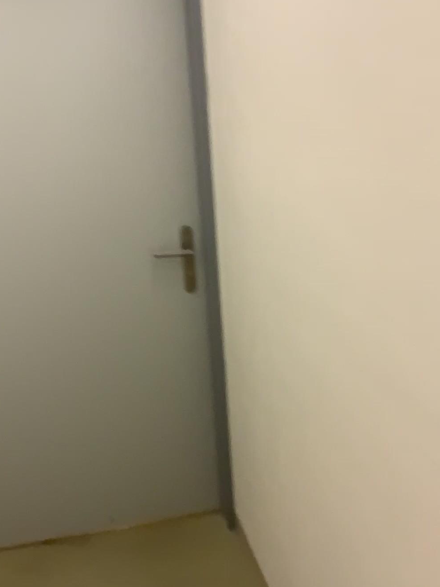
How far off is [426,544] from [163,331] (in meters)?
1.50

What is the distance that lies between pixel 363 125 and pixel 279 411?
886mm

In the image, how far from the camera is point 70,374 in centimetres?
242

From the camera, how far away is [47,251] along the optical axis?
2299mm

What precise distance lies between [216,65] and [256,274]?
615mm

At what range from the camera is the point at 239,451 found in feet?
7.69

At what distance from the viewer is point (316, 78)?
1.28 metres

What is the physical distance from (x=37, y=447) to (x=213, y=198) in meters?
1.06

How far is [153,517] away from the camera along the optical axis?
261 centimetres

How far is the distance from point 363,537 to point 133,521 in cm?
145

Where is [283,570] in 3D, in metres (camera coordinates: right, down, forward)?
(0.17, 0.75, 1.94)

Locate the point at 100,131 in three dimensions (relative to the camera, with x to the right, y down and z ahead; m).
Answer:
(-0.38, -0.51, 2.24)

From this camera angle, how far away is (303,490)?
1674mm

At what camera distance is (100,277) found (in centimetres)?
236

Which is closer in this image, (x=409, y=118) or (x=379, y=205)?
(x=409, y=118)

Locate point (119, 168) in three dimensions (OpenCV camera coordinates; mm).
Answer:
(-320, -401, 2287)

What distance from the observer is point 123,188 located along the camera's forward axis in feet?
7.57

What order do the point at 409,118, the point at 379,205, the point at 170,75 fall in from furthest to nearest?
1. the point at 170,75
2. the point at 379,205
3. the point at 409,118

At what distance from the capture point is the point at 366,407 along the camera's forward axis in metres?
1.23

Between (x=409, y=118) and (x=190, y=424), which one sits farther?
(x=190, y=424)

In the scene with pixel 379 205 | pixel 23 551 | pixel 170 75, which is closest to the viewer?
pixel 379 205

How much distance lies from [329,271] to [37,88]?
127cm
